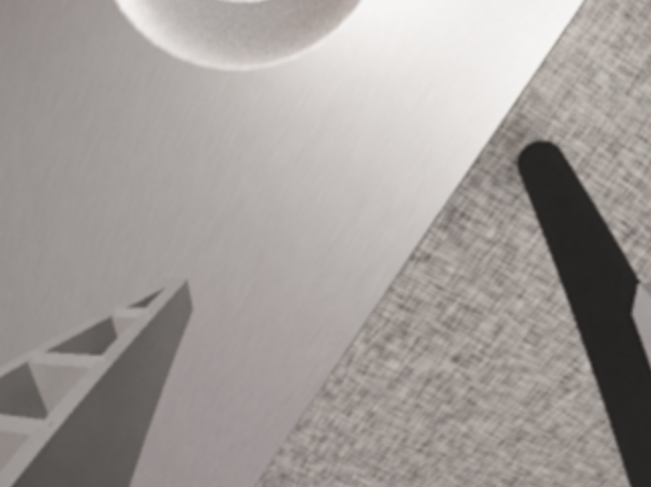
**What distance along the pointing axis separates the jaws from the point at column 5, row 112?**
8.7 inches

**Give the lateral move that would center the gripper on the point at column 5, row 112.**
9.6 inches to the left

